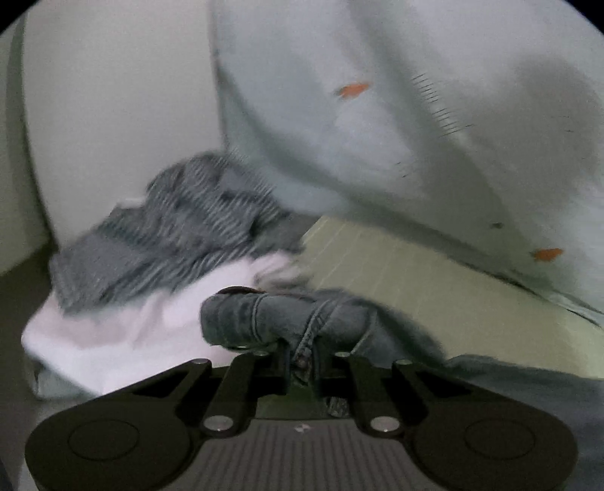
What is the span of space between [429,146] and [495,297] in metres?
0.297

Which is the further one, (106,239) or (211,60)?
(211,60)

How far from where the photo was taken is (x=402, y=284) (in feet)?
1.446

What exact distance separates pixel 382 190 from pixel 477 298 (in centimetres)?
27.3

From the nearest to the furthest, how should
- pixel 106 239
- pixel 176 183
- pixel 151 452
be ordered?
pixel 151 452
pixel 106 239
pixel 176 183

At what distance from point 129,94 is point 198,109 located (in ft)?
0.525

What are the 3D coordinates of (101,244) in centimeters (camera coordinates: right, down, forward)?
(-26.5, -3.8, 30.4)

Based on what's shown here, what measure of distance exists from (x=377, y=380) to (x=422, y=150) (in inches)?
18.81

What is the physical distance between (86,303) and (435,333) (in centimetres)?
45.3

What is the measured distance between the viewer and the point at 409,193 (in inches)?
19.73

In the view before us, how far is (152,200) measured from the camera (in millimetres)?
379

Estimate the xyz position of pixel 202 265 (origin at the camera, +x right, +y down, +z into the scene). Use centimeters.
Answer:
(-12.2, -0.9, 33.2)

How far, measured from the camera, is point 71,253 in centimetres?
29.2

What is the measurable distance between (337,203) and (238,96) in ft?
1.080

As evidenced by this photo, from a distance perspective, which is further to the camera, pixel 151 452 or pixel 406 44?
pixel 406 44

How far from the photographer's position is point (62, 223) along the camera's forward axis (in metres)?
0.305

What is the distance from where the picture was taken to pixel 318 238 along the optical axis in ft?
1.739

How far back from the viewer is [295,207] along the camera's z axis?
0.636m

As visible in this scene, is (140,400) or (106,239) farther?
(106,239)

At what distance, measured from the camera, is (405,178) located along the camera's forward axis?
0.488 m

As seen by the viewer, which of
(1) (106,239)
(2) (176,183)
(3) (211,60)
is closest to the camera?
(1) (106,239)

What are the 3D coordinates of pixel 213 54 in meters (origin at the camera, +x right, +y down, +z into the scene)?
(-0.194, -0.480, 0.458)

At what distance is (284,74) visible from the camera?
0.467 meters
